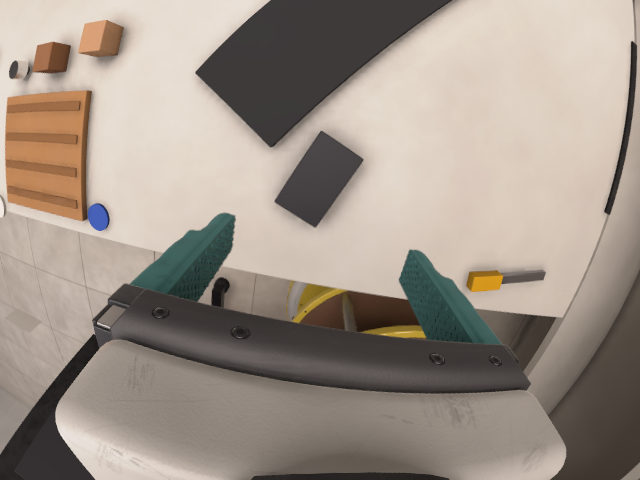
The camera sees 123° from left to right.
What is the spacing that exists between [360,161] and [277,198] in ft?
0.38

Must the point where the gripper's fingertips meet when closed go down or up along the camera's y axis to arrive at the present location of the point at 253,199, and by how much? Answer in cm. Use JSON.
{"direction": "up", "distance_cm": 6.2}

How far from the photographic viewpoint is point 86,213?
0.40 metres

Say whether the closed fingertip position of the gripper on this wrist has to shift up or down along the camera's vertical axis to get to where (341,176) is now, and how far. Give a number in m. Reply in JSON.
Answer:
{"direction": "up", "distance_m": 0.086}

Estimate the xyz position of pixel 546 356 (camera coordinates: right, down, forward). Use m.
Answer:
(0.767, 0.394, 0.750)

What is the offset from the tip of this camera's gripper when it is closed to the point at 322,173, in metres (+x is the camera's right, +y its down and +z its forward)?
(0.003, -0.089, 0.180)

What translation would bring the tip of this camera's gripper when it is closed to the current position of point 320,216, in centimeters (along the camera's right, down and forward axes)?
(0.0, -3.7, 20.1)

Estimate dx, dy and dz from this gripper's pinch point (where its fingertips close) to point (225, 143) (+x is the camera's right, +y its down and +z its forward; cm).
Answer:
(-12.9, -13.7, 19.1)

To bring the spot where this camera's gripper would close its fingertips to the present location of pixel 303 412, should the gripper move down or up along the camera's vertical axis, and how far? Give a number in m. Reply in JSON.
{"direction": "down", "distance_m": 0.025}

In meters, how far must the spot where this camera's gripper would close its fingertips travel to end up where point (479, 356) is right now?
0.12

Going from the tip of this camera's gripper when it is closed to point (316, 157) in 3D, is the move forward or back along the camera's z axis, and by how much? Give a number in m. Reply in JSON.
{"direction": "forward", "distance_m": 0.173}

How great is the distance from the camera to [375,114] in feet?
1.20

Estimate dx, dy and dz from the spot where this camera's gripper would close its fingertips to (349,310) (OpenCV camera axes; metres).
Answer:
(0.073, 0.169, 0.538)

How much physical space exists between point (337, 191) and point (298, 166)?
0.06 metres

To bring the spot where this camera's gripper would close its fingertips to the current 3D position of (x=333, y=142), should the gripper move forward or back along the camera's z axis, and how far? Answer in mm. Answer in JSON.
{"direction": "forward", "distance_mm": 167}

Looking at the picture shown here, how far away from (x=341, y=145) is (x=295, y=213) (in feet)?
0.34

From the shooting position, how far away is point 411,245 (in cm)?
43.2

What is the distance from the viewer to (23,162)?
0.35 meters

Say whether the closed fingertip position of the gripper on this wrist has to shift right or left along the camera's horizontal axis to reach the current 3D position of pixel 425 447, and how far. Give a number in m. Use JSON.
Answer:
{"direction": "right", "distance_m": 0.019}

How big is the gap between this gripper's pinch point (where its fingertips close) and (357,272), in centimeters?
27.1
